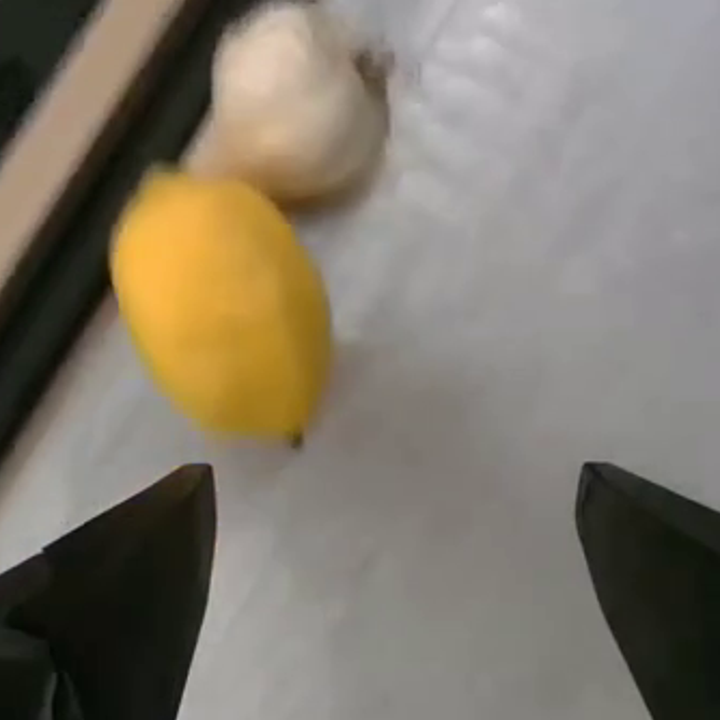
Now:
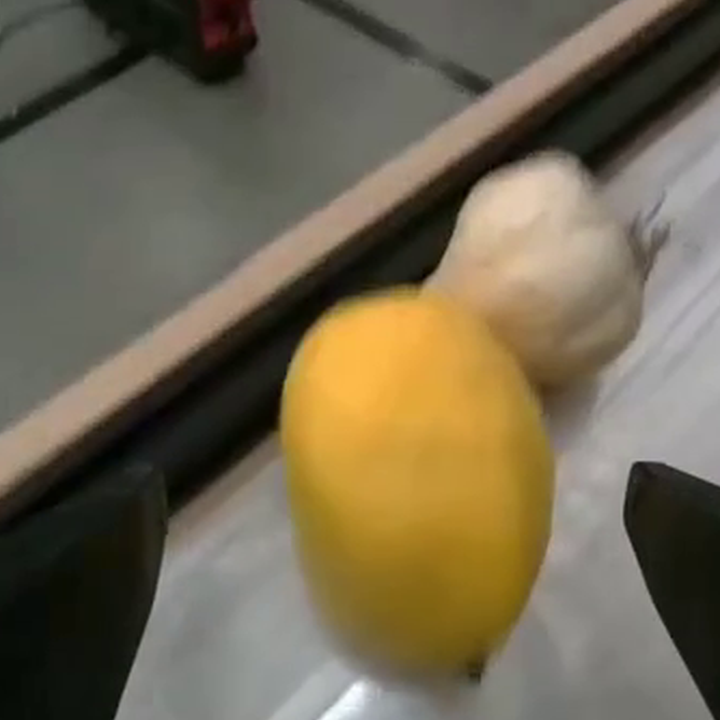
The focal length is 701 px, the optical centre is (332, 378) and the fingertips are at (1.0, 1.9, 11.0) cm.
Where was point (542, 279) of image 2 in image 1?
[298, 131]
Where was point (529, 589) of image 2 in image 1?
[322, 380]
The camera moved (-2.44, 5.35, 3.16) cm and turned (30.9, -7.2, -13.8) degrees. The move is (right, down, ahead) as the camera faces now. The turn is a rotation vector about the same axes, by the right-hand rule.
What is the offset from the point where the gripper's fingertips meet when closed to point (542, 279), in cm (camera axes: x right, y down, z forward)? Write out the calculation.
In image 1: (298, 131)
Lens distortion: small
Without the rotation = (298, 131) rotated by (-30.9, 7.2, 13.8) degrees = (400, 527)
Shift in y = 527 - 279 = 248 px
Pixels from centre = 527 - 378 = 149 px
Depth = (focal length * move down - pixels from centre * move ahead) / shift = (701 * 5.35 - 149 * 3.16) / 248 = (3750.35 - 470.84) / 248 = 3279.51 / 248 = 13.2 cm
Right of the camera = (x - centre x) * depth / focal length = (542 - 332) * 13.2 / 701 = 4.0 cm
Down from the camera = (y - centre y) * depth / focal length = (279 - 378) * 13.2 / 701 = -1.9 cm
From the fingertips = (right, down, depth) - fingertips = (4.0, -1.9, 13.2) - (1.0, 1.9, 11.0) = (3.0, -3.8, 2.2) cm
Between the fingers? no
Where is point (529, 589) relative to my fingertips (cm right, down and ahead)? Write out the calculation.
In image 1: (322, 380)
Lens distortion: small
Without the rotation = (322, 380) rotated by (-30.9, 7.2, 13.8) degrees = (365, 807)
Shift in y = 807 - 589 = 218 px
Pixels from centre = 807 - 378 = 429 px
Depth = (focal length * move down - pixels from centre * move ahead) / shift = (701 * 5.35 - 429 * 3.16) / 218 = (3750.35 - 1355.64) / 218 = 2394.71 / 218 = 11.0 cm
Right of the camera = (x - centre x) * depth / focal length = (529 - 332) * 11.0 / 701 = 3.1 cm
Down from the camera = (y - centre y) * depth / focal length = (589 - 378) * 11.0 / 701 = 3.3 cm
From the fingertips = (right, down, depth) - fingertips = (3.1, 3.3, 11.0) - (1.0, 1.9, 11.0) = (2.1, 1.4, 0.0) cm
Between the fingers? maybe
